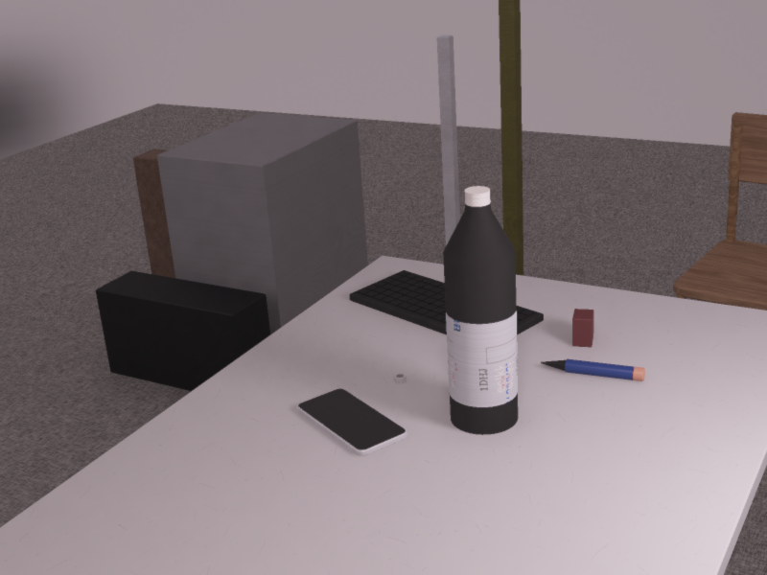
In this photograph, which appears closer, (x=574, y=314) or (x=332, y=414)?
(x=332, y=414)

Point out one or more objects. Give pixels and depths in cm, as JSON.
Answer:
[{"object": "block", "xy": [583, 328], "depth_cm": 153.6}, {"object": "marker", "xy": [598, 369], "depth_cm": 145.3}]

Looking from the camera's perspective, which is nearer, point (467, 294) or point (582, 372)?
point (467, 294)

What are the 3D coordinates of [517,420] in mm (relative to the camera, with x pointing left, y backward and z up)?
(-173, -1366, -171)

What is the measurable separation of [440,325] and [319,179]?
80.66 inches

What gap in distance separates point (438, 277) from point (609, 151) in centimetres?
414.3

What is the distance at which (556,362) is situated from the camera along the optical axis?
4.851 ft

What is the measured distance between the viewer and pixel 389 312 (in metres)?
1.69

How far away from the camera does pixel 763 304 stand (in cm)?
277.9

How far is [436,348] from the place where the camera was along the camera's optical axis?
1.57 metres

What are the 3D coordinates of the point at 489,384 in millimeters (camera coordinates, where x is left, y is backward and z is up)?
(-131, -1313, -121)

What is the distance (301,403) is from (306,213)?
216.9 cm

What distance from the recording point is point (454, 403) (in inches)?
53.10

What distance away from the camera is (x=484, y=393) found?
4.322 ft

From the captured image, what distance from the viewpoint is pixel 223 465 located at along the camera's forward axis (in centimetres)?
131.4

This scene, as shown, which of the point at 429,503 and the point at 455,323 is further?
the point at 455,323

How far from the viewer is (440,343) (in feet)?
5.21

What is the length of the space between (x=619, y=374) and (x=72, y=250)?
3.83 metres
